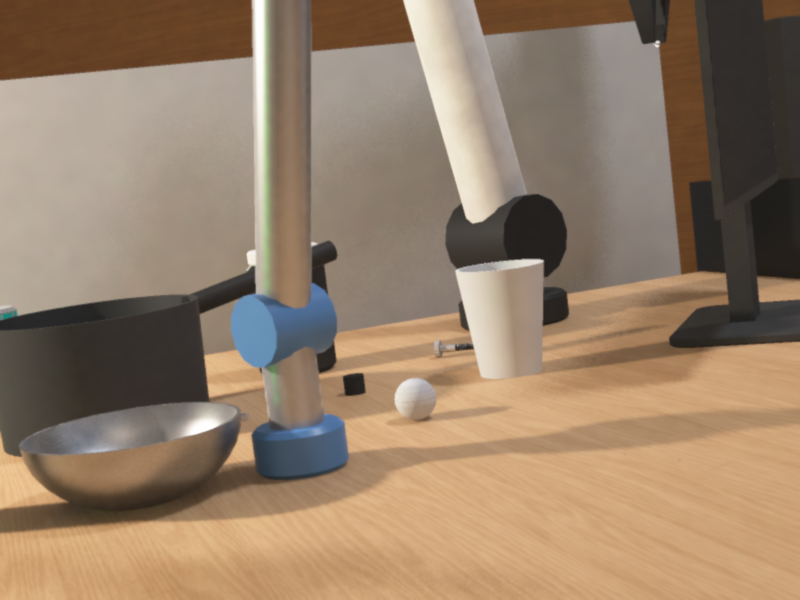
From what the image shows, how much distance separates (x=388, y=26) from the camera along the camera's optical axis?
4.205 metres

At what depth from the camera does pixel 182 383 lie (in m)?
1.177

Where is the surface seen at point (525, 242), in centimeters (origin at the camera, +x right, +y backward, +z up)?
(15.0, -155.5, 6.9)

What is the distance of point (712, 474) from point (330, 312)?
30.5 cm

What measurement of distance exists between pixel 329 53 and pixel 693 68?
2.304 meters

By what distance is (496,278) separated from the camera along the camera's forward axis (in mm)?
1228

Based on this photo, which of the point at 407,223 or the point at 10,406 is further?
the point at 407,223

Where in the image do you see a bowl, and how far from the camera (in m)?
(134, 466), 0.877 m

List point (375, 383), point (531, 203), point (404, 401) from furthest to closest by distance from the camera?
1. point (531, 203)
2. point (375, 383)
3. point (404, 401)

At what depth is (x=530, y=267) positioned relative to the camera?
123.5 centimetres

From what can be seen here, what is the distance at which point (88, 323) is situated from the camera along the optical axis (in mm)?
1121

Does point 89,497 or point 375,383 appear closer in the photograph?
point 89,497

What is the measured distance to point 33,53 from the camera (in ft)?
15.589

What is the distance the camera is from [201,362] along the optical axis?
1214 mm

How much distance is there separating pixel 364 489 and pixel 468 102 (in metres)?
0.736

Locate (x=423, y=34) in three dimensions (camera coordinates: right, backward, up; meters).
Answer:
(0.028, -1.525, 0.312)

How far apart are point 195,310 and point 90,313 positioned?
0.161 m

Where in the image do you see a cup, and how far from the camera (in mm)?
[505,316], 1236 mm

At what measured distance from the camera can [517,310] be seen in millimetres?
1236
